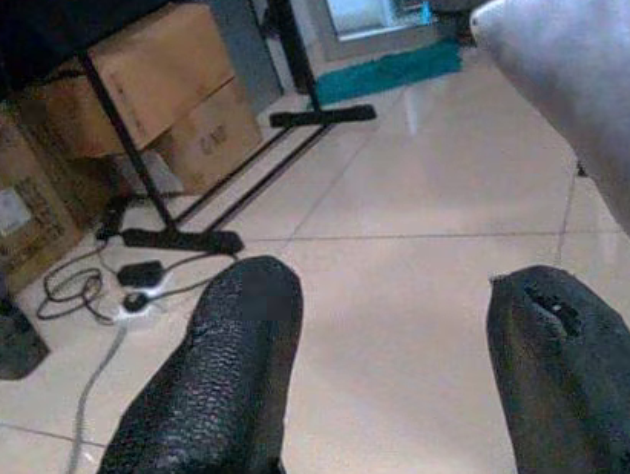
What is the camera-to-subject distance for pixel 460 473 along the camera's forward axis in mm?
737

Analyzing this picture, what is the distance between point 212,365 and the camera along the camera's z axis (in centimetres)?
6.7

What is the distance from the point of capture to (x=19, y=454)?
1.003 metres

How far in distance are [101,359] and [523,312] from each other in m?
1.166

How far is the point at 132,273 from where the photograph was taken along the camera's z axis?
48.99 inches

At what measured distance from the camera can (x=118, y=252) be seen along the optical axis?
58.84 inches

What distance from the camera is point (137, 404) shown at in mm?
68

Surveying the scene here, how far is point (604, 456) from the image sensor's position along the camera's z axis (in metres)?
0.061

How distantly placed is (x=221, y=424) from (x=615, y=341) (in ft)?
0.147

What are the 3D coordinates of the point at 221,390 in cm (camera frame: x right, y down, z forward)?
(-0.9, 1.6, 6.5)

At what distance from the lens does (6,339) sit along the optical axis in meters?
1.165

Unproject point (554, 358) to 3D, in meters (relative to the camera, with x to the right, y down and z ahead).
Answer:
(0.029, 0.015, 0.074)

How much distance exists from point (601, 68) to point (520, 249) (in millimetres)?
847

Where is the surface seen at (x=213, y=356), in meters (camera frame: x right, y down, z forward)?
(-0.011, 0.013, 0.068)

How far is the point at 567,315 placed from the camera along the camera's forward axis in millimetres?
76
